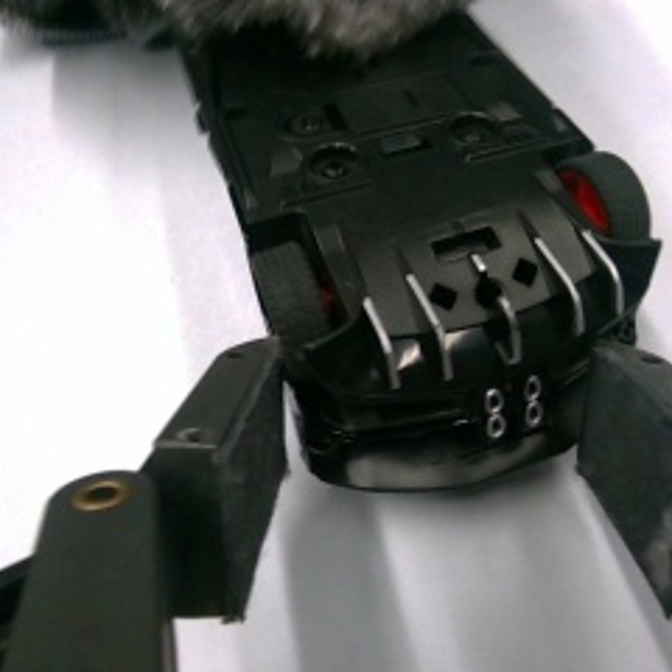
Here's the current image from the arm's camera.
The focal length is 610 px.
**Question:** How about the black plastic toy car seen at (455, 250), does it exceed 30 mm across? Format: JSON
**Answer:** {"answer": true}

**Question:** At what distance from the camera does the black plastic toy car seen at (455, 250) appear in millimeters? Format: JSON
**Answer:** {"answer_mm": 94}

